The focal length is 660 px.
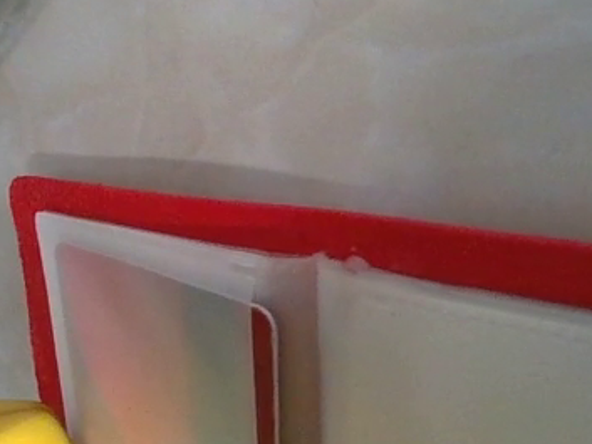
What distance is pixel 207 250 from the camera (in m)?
0.09

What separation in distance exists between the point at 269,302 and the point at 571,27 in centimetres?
4.6

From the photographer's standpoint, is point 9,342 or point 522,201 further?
point 9,342

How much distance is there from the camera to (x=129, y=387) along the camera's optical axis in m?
0.11

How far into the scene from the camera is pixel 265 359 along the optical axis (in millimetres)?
87

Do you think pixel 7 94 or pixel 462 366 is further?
pixel 7 94

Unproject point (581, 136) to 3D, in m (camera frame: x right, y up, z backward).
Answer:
(0.027, 0.008, -0.065)

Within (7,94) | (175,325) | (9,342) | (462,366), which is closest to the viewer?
(462,366)

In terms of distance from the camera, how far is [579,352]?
61 mm

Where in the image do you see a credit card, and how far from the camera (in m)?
(265, 413), 0.089 m

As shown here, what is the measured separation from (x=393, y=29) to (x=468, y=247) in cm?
2.6

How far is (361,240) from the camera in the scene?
0.253 ft

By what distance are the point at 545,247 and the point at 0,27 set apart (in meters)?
0.11

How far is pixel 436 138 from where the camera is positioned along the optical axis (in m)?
0.07

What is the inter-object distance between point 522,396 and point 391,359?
15 mm

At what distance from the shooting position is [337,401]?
0.263 ft

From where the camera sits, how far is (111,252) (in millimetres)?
106

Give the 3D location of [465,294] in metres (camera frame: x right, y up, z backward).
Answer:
(0.017, -0.008, -0.069)
